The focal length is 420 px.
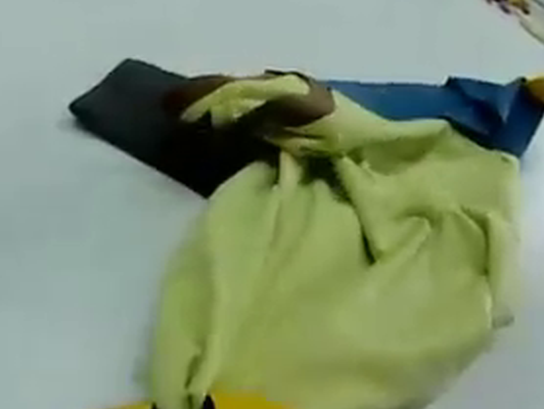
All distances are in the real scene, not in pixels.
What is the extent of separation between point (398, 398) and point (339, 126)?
13.9 cm

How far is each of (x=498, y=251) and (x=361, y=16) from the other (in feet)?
1.344

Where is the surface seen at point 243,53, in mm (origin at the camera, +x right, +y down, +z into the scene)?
(-20, -128, 337)

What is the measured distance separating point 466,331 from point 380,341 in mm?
48

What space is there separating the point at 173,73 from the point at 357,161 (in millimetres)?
133

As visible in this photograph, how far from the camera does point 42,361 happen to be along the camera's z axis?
13.7cm

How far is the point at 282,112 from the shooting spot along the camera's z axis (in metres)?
0.214

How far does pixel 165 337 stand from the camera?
0.127m

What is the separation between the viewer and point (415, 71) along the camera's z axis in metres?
0.434

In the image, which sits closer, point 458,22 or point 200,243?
point 200,243

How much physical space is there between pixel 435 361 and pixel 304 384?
5.9 centimetres

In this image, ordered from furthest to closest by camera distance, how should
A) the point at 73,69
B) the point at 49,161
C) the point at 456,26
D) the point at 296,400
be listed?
the point at 456,26 → the point at 73,69 → the point at 49,161 → the point at 296,400

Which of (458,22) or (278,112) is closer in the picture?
(278,112)

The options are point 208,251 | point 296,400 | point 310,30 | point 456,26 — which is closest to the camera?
point 296,400

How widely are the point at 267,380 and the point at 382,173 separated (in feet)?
0.479

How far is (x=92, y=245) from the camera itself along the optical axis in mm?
179

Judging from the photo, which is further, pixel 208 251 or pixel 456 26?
pixel 456 26

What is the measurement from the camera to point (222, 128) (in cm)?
22.0

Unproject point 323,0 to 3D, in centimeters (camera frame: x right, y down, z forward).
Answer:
(8.0, -26.7, 50.4)

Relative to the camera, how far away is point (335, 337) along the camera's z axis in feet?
0.481

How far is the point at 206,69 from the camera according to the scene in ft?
0.995

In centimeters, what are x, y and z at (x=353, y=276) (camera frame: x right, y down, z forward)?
(3.6, 3.1, 17.6)

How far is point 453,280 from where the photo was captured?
183 millimetres
